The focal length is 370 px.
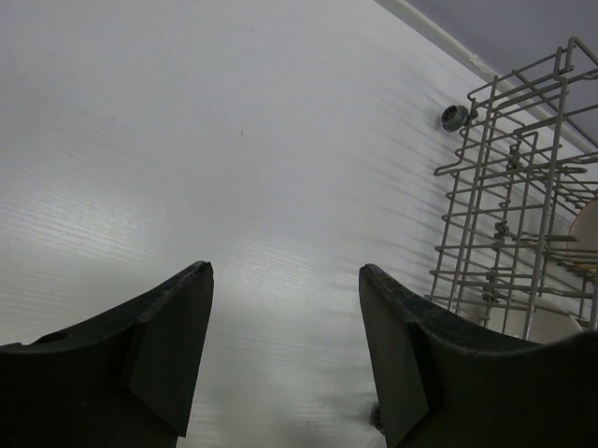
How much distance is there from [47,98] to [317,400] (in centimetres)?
37.3

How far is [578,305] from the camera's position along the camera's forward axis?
0.574 metres

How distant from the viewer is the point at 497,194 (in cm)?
48.9

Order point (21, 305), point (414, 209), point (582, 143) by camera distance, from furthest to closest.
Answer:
point (582, 143) > point (414, 209) > point (21, 305)

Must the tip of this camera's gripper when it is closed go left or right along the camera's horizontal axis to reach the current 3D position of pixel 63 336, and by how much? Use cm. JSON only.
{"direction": "left", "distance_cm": 4.5}

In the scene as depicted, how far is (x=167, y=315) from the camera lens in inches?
3.92

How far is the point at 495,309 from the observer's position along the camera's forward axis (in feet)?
1.518

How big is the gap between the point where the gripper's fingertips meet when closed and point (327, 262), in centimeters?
25.4

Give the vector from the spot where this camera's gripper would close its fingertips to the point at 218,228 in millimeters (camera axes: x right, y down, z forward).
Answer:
(-74, -17, 199)

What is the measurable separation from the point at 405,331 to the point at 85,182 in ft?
0.996

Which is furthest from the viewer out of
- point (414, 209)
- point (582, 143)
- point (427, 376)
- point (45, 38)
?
point (582, 143)

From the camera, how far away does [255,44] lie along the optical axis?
0.382 metres

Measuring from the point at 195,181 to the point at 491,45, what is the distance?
47.2cm

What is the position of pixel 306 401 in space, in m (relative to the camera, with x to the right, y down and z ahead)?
(0.005, 0.178, 0.375)

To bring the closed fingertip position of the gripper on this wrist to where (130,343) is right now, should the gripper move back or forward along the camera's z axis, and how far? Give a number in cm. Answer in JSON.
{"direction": "back", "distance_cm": 7.1}

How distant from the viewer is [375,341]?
120mm

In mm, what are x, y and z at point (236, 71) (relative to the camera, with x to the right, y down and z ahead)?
(-66, -161, 370)

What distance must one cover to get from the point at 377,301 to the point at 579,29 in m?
0.579

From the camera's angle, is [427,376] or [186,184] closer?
[427,376]

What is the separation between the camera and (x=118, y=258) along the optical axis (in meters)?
0.307

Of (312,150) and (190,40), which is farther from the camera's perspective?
(312,150)

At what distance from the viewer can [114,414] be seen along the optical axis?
7.2 cm

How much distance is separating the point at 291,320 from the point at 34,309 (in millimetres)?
220

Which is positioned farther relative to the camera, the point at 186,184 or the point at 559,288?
the point at 559,288

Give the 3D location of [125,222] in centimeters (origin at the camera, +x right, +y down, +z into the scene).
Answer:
(-15.1, -0.6, 31.2)

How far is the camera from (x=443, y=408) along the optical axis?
6.6cm

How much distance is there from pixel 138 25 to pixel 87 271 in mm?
224
